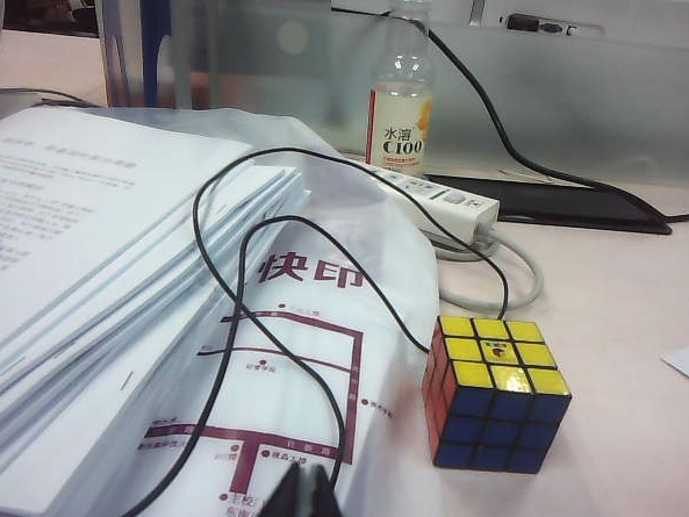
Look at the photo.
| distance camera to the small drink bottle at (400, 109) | 528mm |
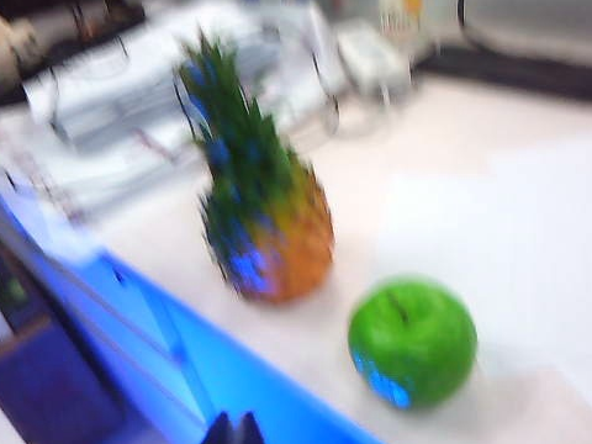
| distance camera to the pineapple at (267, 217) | 392mm |
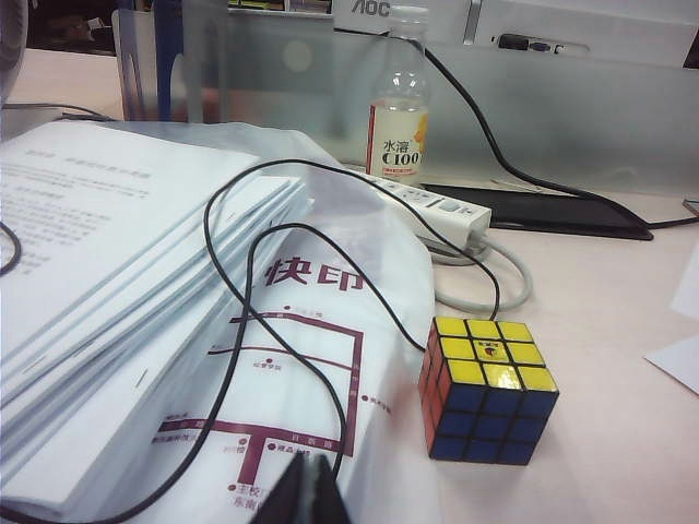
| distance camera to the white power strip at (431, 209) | 469mm |
